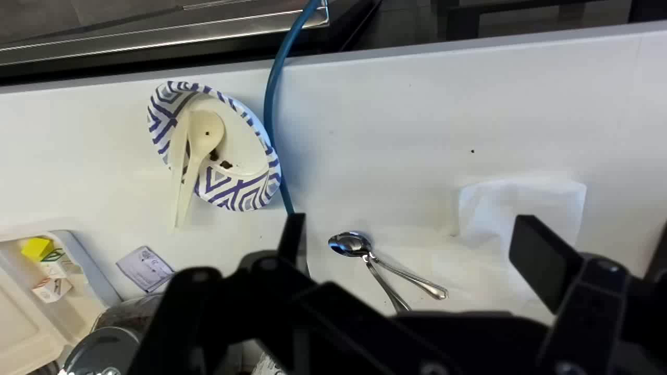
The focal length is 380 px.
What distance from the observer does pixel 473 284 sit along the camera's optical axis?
0.466 meters

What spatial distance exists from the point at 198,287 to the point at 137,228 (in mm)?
474

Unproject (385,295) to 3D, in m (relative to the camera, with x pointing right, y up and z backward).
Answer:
(0.065, -0.139, -0.502)

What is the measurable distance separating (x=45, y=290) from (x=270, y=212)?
0.385 meters

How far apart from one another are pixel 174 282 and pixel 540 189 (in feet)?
1.218

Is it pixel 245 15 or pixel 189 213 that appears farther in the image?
pixel 189 213

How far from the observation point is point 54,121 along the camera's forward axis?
448mm

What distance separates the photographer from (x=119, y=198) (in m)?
0.492

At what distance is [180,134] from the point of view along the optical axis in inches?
15.67

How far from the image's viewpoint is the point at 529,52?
0.324 meters

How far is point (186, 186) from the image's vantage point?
422 millimetres

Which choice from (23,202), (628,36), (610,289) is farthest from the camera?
(23,202)

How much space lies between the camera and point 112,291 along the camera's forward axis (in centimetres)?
58.3

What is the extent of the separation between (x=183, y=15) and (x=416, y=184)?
30.7 cm

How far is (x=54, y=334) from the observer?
63.2 centimetres

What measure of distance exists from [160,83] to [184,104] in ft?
0.140

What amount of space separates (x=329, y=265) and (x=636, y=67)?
369 millimetres

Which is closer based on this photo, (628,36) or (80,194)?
(628,36)

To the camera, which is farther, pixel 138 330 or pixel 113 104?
pixel 138 330

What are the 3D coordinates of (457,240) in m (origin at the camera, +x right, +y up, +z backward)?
(0.138, -0.058, -0.435)

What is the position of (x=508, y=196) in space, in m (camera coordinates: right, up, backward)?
(0.176, -0.007, -0.390)

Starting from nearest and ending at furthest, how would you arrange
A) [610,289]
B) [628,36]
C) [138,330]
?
[610,289] → [628,36] → [138,330]

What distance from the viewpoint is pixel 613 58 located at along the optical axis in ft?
1.031
